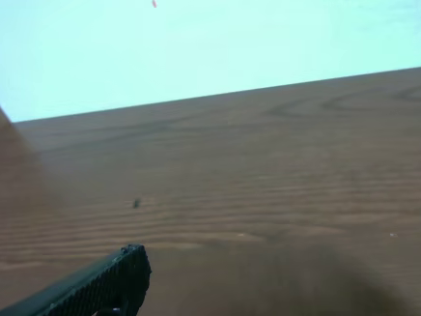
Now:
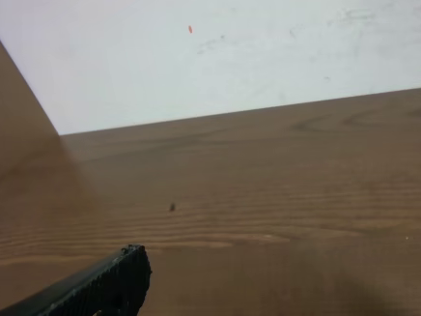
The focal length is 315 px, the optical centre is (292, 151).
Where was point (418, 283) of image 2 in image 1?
[404, 285]
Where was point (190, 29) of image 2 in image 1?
[154, 3]
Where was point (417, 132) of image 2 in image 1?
[401, 117]
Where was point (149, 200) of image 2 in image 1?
[110, 196]
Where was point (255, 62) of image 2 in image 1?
[228, 41]
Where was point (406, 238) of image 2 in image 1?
[391, 234]
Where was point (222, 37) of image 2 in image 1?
[190, 13]
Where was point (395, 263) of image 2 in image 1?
[379, 263]
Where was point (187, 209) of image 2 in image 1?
[153, 205]
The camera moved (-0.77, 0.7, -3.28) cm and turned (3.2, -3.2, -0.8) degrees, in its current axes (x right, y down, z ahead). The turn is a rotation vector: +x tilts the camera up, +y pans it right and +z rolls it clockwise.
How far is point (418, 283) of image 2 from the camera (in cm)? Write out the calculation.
In image 1: (404, 285)
Lens distortion: small
Corrected for the turn = (404, 285) rotated by (-3.2, 3.2, 0.8) degrees = (425, 311)
Shift in y = 311 - 283 = 28 px
Pixels from centre = 311 - 151 = 160 px
Depth = (focal length × move down - pixels from centre × move ahead) / shift = (315 × 0.7 - 160 × (-3.28)) / 28 = (220.5 - (-524.8)) / 28 = 745.3 / 28 = 26.6 cm
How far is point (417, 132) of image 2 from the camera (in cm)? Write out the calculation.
In image 1: (401, 117)
Lens distortion: small
Corrected for the turn = (401, 117) rotated by (-3.2, 3.2, 0.8) degrees = (421, 136)
Shift in x = 421 - 417 = 4 px, too small to triangulate
Depth by eye ≈ 46.3 cm
